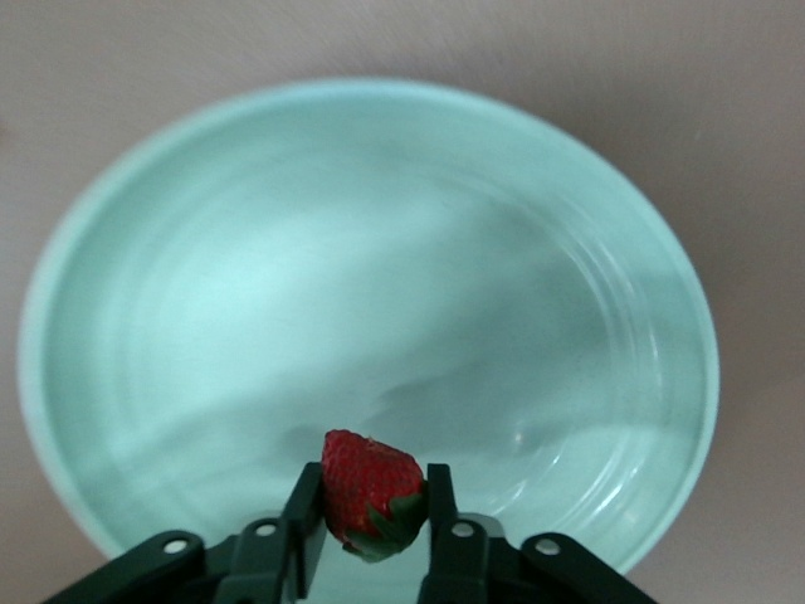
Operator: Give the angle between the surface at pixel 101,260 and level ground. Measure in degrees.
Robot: 57
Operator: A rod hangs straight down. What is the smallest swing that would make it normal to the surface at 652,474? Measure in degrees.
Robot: 42
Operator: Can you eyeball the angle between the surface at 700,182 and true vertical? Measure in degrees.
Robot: 90
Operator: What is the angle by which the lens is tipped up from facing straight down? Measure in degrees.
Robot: 22
